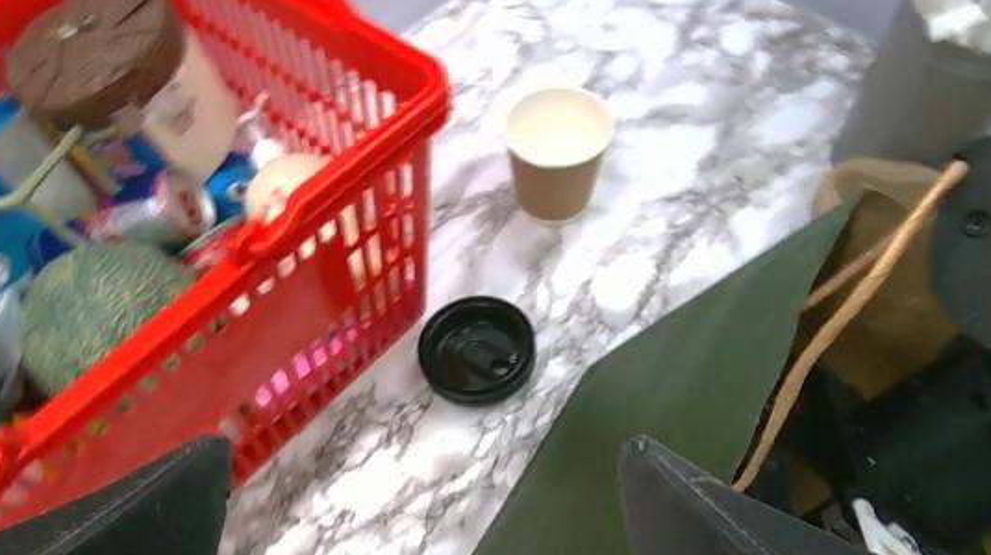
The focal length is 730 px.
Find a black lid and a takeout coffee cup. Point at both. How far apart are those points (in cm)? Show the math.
Black lid: pixel (478, 339), depth ≈ 57.5 cm
Takeout coffee cup: pixel (562, 126), depth ≈ 58.6 cm
Offset across the image ≈ 18.6 cm
Depth offset = 58.6 − 57.5 = 1.1 cm
Distance = √(offset across the image² + depth offset²) = √(18.6² + 1.1²) = 18.6 cm
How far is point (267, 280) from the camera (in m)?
0.399
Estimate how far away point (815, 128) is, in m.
0.669
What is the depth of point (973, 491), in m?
0.222
